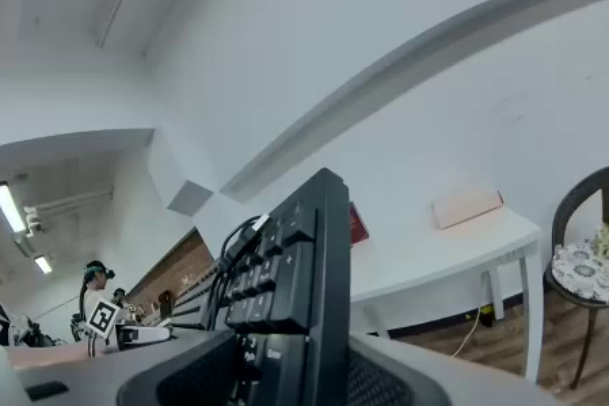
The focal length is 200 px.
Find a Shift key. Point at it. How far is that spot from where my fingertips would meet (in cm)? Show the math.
Where the fingertips would meet: at (263, 330), depth: about 10.7 cm
Shift key: at (290, 310), depth: about 9.6 cm
Ahead = object depth - fingertip depth = 9.6 - 10.7 = -1.1 cm
Right of the fingertips: about 1.4 cm
Down from the fingertips: about -1.6 cm
Total distance = sqrt(ahead^2 + right^2 + down^2) = sqrt((-1.1)^2 + 1.4^2 + (-1.6)^2) = 2.4 cm
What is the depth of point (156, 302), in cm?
262.1
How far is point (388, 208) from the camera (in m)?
0.93
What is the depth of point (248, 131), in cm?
98.6
